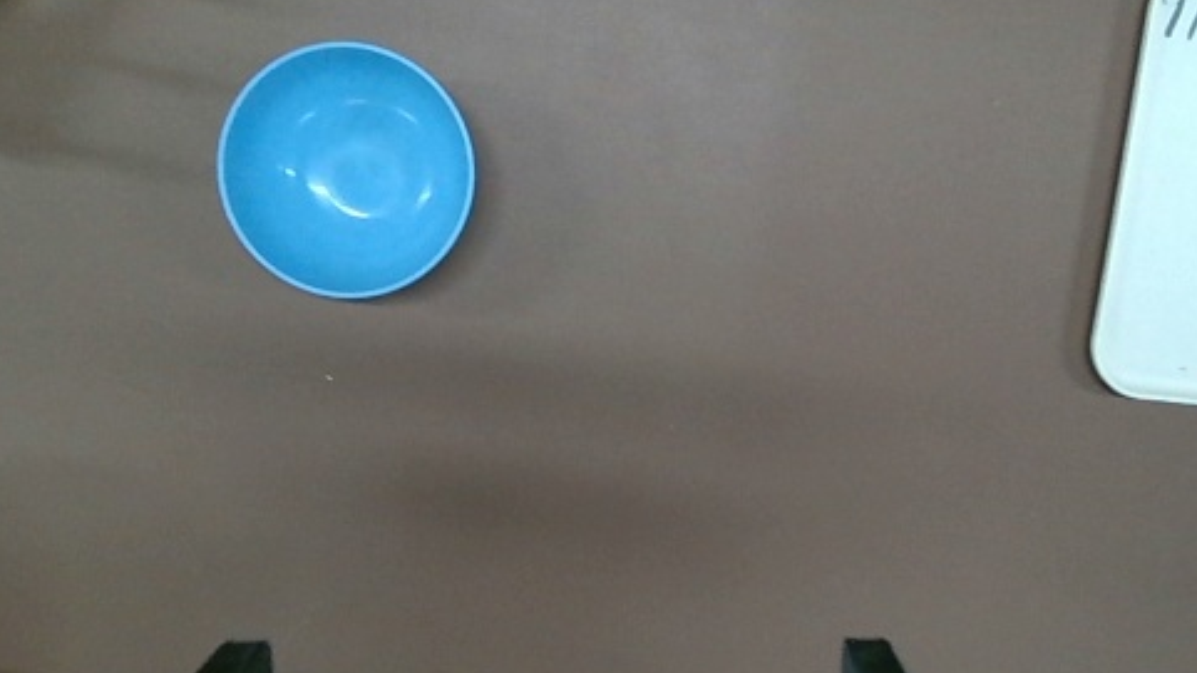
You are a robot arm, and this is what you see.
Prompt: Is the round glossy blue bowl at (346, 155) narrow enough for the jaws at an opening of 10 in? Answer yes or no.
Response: yes

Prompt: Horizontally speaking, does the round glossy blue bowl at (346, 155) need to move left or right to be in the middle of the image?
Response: right

